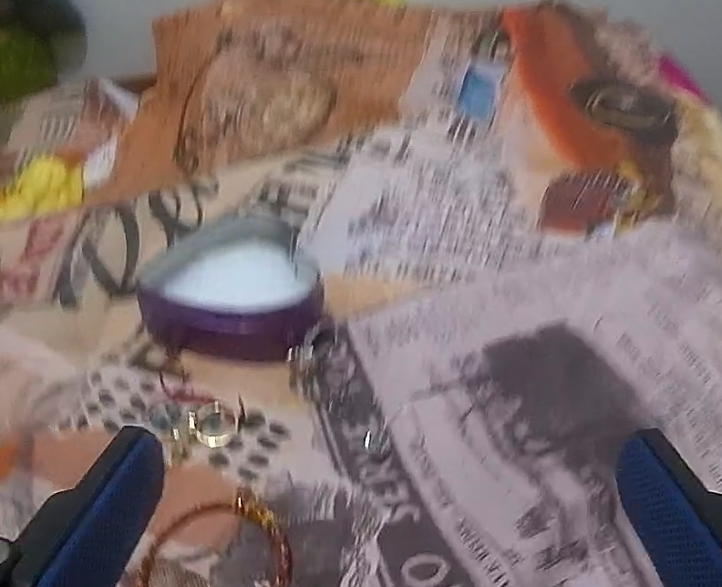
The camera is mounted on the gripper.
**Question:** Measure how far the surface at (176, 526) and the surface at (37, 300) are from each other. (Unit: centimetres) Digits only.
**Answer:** 24.6

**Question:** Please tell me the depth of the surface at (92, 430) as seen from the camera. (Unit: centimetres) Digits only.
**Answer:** 23.5

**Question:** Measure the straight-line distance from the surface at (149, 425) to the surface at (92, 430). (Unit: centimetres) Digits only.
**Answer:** 2.8

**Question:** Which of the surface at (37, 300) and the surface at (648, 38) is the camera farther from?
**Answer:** surface at (648, 38)

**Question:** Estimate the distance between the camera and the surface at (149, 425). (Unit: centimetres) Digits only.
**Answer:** 24.3

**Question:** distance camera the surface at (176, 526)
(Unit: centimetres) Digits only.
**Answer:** 19.0

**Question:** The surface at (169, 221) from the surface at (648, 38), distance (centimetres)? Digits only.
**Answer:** 72.5

